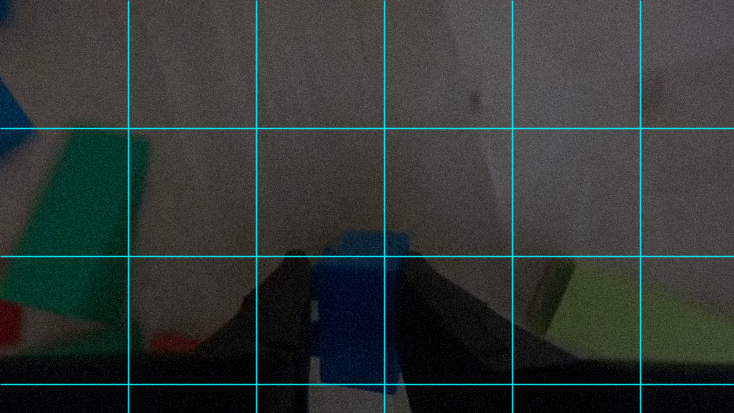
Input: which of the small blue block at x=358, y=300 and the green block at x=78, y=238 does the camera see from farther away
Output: the green block
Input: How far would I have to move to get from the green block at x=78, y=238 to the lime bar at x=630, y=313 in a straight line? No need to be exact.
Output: around 159 millimeters
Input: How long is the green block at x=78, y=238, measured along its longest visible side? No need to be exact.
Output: around 60 millimeters
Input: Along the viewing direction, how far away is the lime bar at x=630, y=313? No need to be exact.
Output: around 112 millimeters
